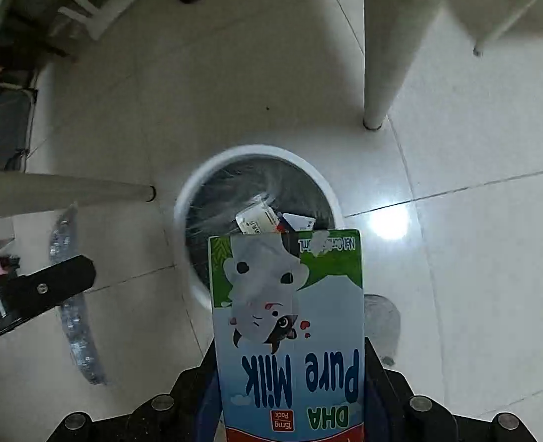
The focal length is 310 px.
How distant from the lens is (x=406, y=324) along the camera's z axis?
637mm

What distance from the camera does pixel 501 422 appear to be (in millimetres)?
51

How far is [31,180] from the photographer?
382mm

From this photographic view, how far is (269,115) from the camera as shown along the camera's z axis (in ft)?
2.360

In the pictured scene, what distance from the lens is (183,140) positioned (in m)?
0.756

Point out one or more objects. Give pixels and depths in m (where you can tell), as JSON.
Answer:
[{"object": "blister pack", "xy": [78, 325]}, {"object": "Pure Milk carton", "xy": [288, 350], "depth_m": 0.090}]

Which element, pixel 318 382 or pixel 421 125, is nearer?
pixel 318 382

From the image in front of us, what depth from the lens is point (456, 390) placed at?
1.964ft

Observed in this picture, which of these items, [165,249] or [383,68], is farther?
[165,249]

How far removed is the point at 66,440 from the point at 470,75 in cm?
93.6

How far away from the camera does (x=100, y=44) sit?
85.1cm

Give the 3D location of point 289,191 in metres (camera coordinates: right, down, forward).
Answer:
(0.034, -0.056, 0.588)

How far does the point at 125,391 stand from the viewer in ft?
2.473

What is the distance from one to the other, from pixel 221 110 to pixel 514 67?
0.840 metres

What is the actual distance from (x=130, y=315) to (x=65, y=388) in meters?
0.477

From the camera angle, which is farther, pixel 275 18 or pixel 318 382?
pixel 275 18

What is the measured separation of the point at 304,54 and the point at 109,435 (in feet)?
2.702

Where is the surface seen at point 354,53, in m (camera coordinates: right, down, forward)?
(0.200, -0.435, 0.690)
